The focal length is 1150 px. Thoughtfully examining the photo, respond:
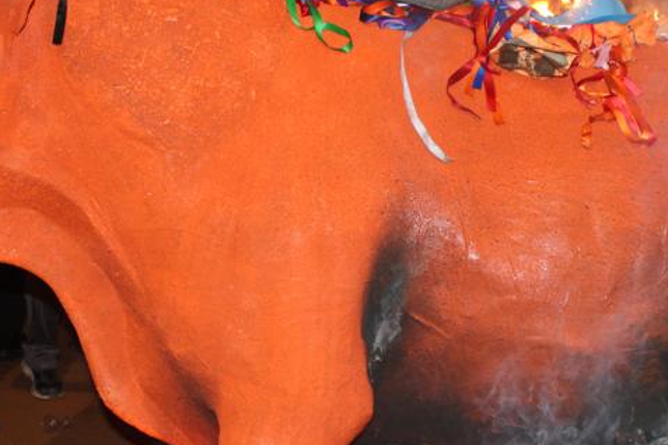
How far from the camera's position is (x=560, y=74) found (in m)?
2.88

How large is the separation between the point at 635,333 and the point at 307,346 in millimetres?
832

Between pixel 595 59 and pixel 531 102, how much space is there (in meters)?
0.23

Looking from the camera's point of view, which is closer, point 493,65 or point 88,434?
point 493,65

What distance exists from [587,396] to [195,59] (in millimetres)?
1267

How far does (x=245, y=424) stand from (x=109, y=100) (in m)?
0.80

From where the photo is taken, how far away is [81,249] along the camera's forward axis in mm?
2904

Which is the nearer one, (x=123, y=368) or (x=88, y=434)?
(x=123, y=368)

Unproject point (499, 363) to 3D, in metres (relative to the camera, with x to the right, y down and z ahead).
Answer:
(0.40, 0.34, 2.82)

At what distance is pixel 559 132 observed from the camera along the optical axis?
279cm

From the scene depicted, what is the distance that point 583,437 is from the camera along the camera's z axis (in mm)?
2913

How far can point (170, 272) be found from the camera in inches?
105

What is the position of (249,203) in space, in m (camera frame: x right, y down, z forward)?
(-0.19, -0.04, 2.59)

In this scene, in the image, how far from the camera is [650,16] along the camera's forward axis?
9.99 ft

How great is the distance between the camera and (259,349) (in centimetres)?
261

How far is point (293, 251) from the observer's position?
8.41 feet

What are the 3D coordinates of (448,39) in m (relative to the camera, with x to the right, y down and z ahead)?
(0.29, -0.46, 2.88)

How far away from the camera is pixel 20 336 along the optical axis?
19.9ft

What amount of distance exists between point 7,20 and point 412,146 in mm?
971

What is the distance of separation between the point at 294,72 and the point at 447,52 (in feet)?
1.39
